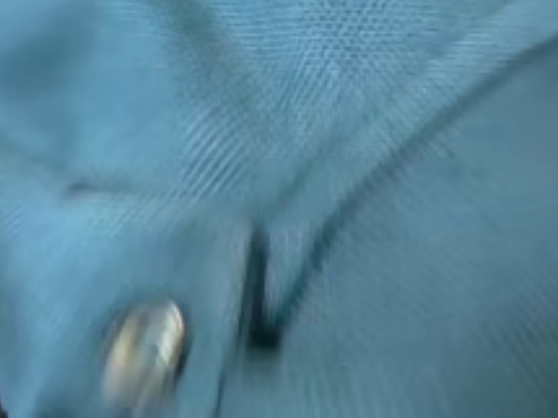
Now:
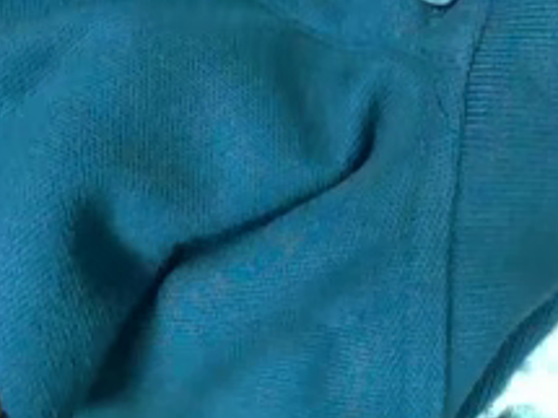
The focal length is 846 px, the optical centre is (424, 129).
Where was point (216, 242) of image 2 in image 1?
out of view
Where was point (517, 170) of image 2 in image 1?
out of view
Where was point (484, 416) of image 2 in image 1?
out of view
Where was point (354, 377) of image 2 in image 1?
out of view
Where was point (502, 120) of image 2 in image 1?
out of view
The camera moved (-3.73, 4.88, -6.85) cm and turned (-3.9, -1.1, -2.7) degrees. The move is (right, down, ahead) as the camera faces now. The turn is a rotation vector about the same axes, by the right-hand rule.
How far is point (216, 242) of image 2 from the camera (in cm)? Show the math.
Same point in image 1: out of view, so can't triangulate
Depth by eye ≈ 17.3 cm
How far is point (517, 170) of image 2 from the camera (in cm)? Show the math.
Same point in image 1: out of view, so can't triangulate
Depth by eye ≈ 16.5 cm
